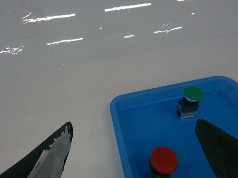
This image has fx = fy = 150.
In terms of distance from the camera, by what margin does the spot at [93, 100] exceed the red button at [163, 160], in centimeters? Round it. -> Depth difference is 19 centimeters.
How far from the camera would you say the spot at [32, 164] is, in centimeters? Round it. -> 6 centimeters or so.
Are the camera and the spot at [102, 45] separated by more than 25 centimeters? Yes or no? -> yes
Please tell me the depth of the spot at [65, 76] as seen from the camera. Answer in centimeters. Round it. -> That's 48 centimeters.
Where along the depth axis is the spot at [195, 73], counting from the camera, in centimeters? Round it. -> Roughly 46 centimeters from the viewpoint.
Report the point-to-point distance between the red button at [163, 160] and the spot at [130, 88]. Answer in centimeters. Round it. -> The distance is about 24 centimeters.
